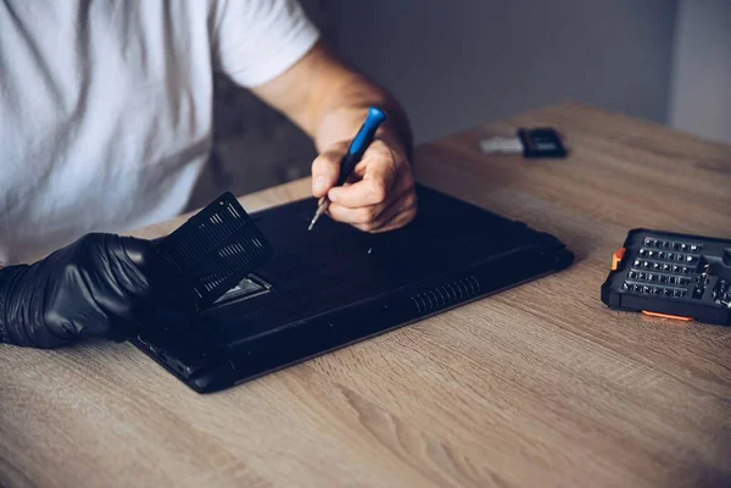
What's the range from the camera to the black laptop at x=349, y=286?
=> 1.07 metres
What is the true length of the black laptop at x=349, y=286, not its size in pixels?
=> 0.36 metres
